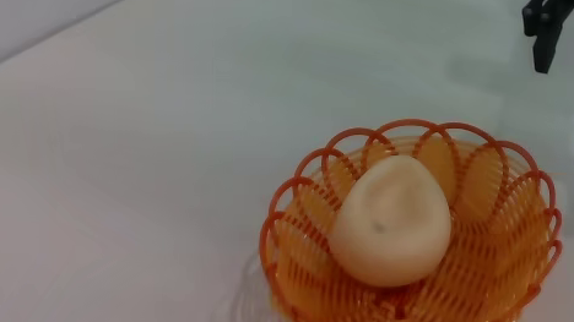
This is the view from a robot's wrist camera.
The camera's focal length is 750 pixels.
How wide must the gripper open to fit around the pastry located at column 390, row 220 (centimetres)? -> 5.2
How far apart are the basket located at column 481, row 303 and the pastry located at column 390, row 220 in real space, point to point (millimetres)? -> 55
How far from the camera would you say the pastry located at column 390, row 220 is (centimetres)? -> 34.3
